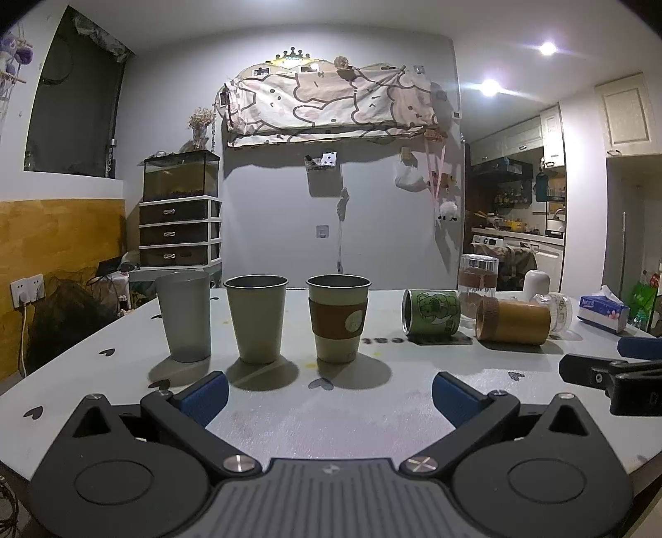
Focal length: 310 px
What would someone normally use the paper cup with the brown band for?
It's normally used for serving hot drinks such as coffee.
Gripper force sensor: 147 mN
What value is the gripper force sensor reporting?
The gripper force sensor is reporting 147 mN.
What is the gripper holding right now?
Nothing, it's empty
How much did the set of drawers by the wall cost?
I can't tell the price of the drawers from a photo.
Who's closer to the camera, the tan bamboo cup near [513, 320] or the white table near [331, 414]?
the white table
